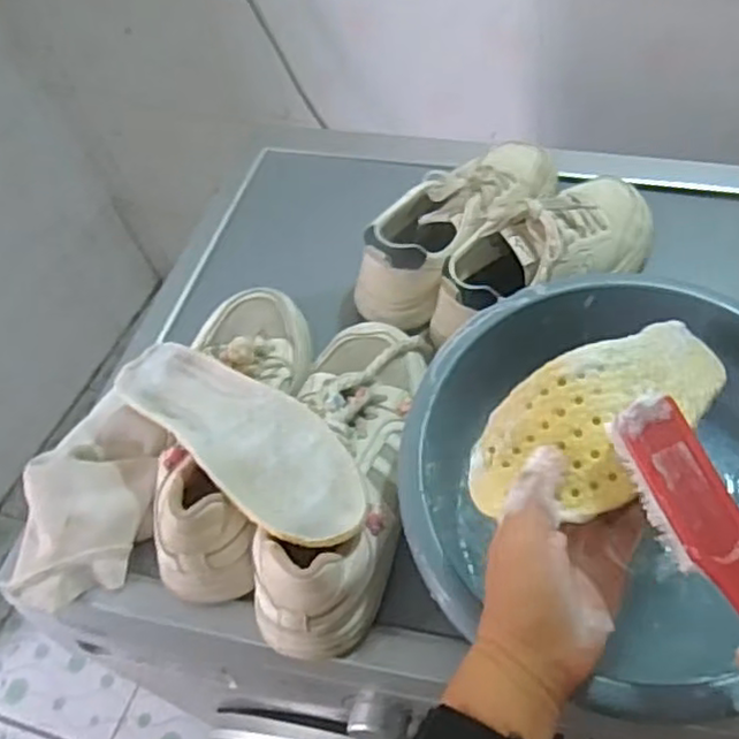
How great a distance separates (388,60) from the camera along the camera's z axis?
1106mm

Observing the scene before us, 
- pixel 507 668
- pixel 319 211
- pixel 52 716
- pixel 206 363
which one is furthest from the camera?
pixel 52 716

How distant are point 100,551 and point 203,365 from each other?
5.97 inches

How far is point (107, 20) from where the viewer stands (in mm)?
1329

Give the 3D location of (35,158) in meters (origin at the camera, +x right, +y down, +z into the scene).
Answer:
(-0.622, -0.408, 1.518)

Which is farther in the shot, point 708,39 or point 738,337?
point 708,39

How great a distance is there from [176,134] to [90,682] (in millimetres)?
993

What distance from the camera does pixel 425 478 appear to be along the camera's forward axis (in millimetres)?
491

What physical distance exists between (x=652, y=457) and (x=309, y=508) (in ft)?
0.774

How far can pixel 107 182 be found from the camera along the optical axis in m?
1.644

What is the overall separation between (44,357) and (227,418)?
3.905 feet

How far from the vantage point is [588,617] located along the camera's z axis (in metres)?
0.390

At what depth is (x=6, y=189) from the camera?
4.901 ft

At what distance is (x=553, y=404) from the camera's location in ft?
1.364

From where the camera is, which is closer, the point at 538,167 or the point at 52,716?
the point at 538,167

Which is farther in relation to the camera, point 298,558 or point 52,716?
point 52,716

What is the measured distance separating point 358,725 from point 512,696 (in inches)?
10.02

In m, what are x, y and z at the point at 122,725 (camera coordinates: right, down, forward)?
(-0.392, 0.578, 1.389)

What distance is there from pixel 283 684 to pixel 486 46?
0.838 m

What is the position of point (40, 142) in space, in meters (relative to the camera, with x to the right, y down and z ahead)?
(-0.613, -0.439, 1.518)

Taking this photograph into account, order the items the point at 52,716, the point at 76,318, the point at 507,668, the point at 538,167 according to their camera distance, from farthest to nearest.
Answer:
the point at 76,318 > the point at 52,716 > the point at 538,167 > the point at 507,668

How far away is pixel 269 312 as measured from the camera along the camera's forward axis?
666 mm

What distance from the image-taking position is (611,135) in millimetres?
1040
